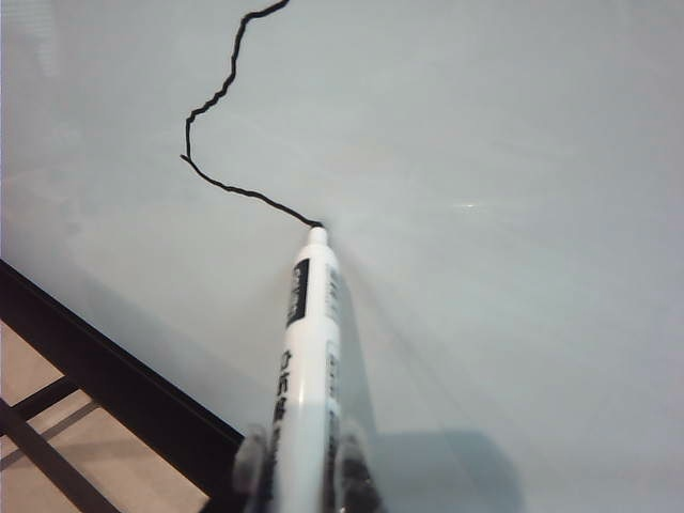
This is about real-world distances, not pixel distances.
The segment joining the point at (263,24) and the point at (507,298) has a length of twelve centimetres.
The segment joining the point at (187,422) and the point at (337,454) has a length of twenty-five centimetres.
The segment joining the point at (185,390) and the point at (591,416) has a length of twenty-five centimetres.
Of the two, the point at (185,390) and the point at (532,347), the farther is the point at (185,390).
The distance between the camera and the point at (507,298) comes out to fifteen centimetres.
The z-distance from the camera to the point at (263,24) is sixteen centimetres.
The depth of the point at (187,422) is thirty-one centimetres.
